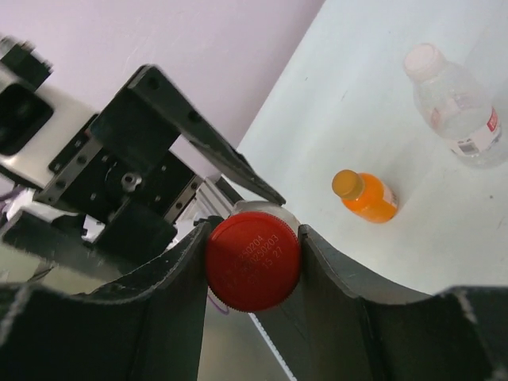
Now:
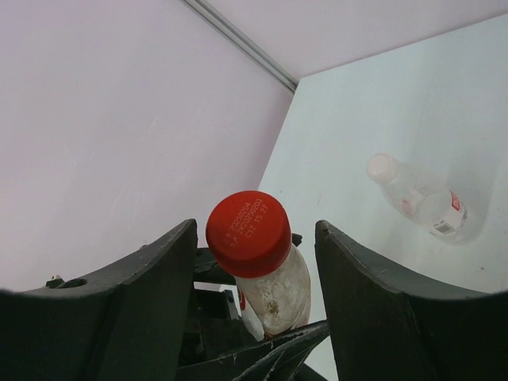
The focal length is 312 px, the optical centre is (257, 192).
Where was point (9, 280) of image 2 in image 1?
hidden
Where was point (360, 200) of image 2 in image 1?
[388, 102]
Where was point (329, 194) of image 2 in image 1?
[355, 90]
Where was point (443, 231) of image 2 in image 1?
[465, 151]
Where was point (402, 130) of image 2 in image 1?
[465, 25]
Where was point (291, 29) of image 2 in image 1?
out of view
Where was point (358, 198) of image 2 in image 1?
[386, 100]
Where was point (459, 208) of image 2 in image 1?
[494, 128]
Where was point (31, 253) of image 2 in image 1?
hidden
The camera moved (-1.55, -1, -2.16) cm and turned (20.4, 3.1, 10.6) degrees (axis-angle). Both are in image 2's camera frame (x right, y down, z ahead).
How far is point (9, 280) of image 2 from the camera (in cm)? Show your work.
Same point in image 1: hidden, so can't triangulate
Depth ≈ 62.9 cm
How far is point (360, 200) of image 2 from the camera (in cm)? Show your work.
Same point in image 1: (388, 102)
Lens distortion: small
Corrected for the turn = (388, 102) rotated by (-20.4, -3.1, -10.6) degrees = (355, 196)
Disparity in x = 355 − 360 = -5 px, too small to triangulate
Depth ≈ 61.7 cm
